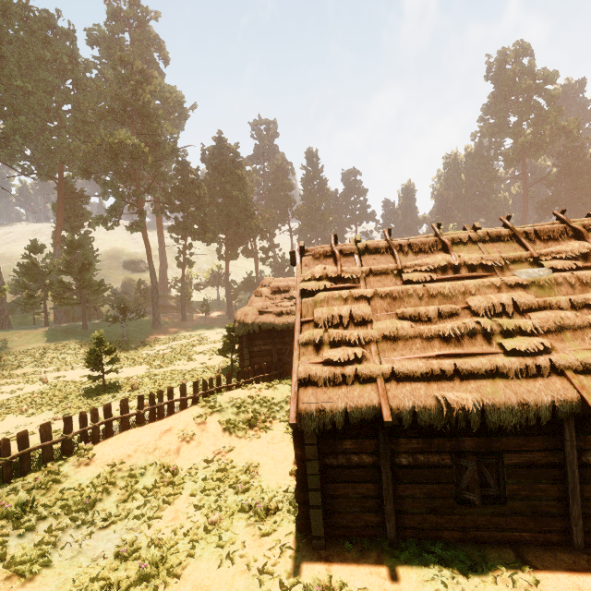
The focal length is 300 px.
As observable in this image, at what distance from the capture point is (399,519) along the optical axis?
708 cm

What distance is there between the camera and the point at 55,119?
45469 mm

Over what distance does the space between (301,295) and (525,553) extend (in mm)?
8075

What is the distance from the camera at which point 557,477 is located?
6617 mm

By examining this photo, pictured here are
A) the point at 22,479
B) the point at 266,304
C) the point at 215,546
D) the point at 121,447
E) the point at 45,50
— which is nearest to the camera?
the point at 215,546

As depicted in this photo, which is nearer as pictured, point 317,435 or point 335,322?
point 317,435

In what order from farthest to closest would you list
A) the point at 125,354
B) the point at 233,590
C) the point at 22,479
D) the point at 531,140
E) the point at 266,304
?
the point at 531,140
the point at 125,354
the point at 266,304
the point at 22,479
the point at 233,590

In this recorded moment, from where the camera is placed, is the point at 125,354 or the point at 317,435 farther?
the point at 125,354

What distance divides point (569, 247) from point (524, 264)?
4.85 feet

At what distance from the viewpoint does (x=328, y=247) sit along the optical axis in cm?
1092

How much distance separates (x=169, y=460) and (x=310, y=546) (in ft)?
21.4

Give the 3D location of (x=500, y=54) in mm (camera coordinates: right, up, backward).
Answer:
(46766, 55000, -67562)

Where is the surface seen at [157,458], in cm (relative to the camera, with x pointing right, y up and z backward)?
(-514, -606, -1099)

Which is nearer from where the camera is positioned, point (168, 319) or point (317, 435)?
point (317, 435)

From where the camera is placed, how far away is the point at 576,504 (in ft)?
21.3

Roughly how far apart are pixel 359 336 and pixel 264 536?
564cm

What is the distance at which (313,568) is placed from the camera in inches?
258

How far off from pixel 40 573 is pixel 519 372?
11.6 m

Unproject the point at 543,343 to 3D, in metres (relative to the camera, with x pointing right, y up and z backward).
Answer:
(6.02, -1.18, -7.18)

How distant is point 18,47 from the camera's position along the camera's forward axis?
44.7 metres

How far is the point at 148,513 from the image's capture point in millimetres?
8758

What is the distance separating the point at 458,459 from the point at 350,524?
3051mm

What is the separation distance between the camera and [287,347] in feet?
61.1
